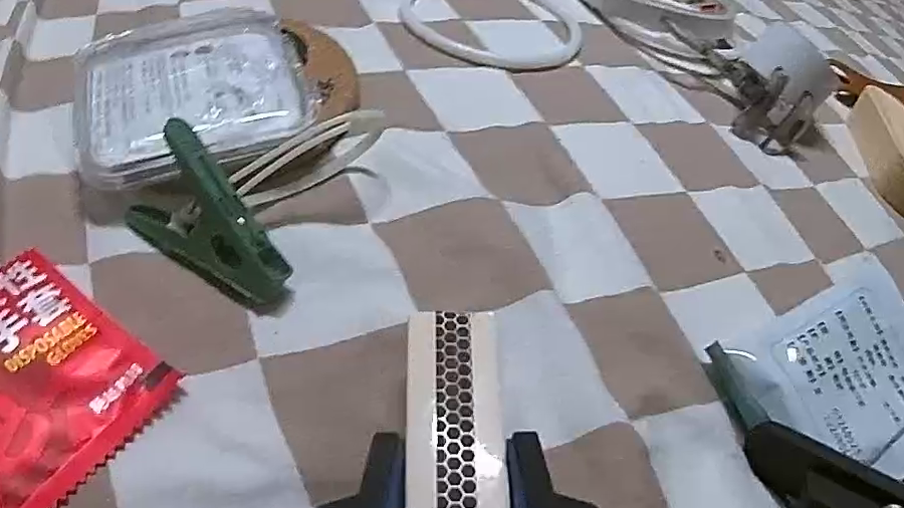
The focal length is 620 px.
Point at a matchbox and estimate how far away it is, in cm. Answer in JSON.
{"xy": [456, 442], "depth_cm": 11.3}
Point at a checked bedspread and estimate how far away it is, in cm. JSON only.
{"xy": [556, 171], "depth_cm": 19.9}
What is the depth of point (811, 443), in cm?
13.4
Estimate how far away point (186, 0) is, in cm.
23.8
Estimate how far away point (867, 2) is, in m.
0.498
